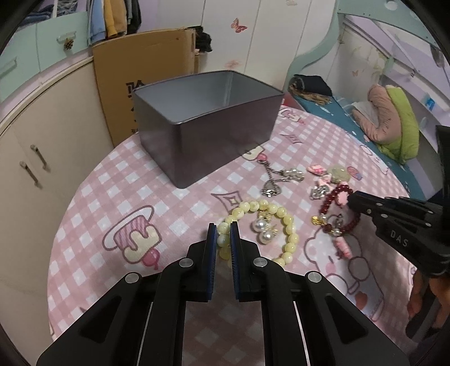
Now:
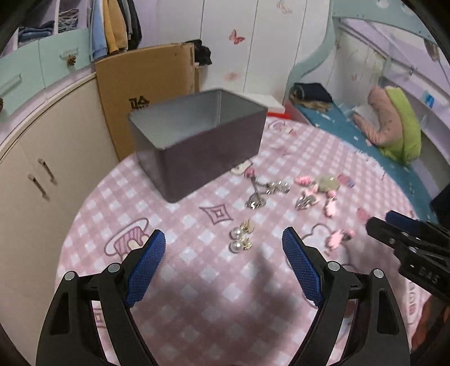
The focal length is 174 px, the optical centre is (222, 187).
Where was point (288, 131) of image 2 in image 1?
[296, 119]
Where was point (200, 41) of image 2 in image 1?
[201, 27]
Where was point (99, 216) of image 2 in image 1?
[96, 204]
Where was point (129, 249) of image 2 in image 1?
[132, 242]
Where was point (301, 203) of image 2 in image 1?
[316, 192]
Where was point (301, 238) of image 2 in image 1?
[318, 229]
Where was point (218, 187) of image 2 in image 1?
[230, 172]
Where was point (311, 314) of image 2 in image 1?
hidden
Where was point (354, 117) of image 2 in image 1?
[353, 112]
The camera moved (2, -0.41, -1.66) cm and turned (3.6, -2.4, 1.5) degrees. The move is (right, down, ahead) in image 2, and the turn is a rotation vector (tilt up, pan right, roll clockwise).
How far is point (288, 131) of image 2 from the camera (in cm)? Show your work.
In image 1: (296, 119)
Lens distortion: too large to triangulate
Depth by eye ≈ 29.0 cm
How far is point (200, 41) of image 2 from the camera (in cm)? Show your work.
In image 1: (201, 27)
Lens distortion: too large to triangulate
Depth by eye ≈ 80.8 cm
